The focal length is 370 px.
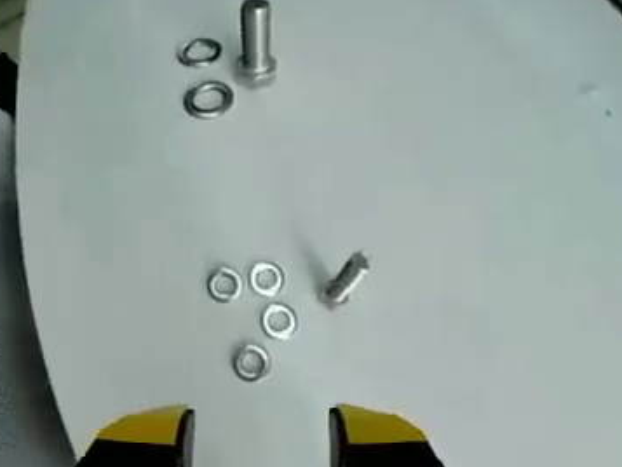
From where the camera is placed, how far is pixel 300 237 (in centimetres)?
21.2

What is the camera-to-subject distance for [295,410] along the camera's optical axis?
0.176 m

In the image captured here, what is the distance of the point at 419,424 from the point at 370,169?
0.157 meters

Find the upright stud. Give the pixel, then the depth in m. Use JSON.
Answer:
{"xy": [255, 40], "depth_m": 0.217}

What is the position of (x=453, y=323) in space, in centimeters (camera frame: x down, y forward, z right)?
(5.2, 20.5, 8.7)

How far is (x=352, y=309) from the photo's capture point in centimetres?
20.0

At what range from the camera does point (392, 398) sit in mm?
184

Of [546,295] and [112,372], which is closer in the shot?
[112,372]

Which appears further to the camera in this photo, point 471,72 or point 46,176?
point 471,72

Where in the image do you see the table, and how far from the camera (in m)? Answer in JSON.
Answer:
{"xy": [504, 143], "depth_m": 0.266}

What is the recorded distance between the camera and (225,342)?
0.604 ft

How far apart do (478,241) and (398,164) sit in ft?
0.242

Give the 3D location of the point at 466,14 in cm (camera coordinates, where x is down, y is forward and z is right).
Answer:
(-24.5, 34.1, 18.7)

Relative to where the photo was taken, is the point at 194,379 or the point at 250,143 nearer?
the point at 194,379

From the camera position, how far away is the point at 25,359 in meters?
0.178

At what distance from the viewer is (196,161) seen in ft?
0.730

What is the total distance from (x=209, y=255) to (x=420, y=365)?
0.135 meters

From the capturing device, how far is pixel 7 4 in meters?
1.325

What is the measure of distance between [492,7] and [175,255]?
46.5 centimetres
